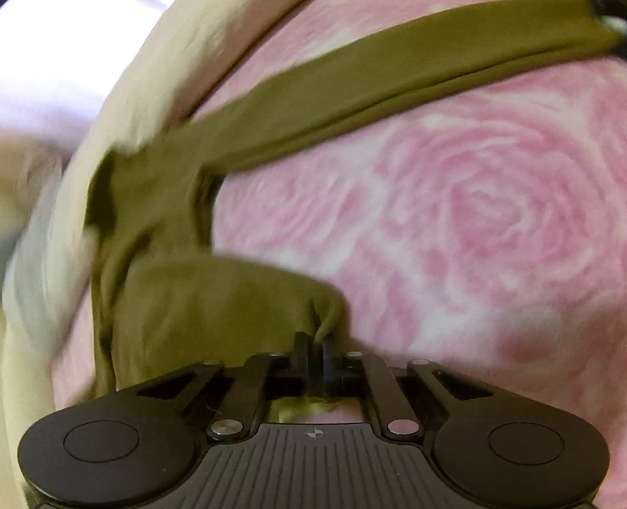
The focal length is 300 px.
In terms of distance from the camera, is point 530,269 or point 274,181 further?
point 274,181

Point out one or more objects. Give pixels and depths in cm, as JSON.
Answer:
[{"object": "pink rose blanket", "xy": [477, 216], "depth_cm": 14.7}]

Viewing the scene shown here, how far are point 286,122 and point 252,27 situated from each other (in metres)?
0.241

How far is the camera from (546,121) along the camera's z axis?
0.128 meters

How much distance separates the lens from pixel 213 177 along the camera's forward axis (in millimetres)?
291

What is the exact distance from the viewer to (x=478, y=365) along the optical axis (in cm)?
12.6

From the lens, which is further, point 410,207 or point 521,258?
point 410,207

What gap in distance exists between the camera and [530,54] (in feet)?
0.427

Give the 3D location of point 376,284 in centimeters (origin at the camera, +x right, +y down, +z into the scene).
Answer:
(3.7, 1.8, 17.3)

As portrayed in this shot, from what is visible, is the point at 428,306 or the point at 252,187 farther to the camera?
the point at 252,187

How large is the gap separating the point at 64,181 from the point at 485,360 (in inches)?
47.07

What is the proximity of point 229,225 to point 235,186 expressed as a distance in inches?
1.60

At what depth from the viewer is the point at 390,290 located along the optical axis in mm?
167

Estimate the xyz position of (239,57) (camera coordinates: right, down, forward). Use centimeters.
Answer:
(-11.0, -29.4, 36.8)

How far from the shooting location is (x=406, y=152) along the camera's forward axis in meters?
0.183

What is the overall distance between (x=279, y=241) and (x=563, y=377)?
0.208 meters

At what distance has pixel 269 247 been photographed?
9.25 inches

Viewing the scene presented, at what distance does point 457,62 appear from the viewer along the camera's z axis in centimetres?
15.5
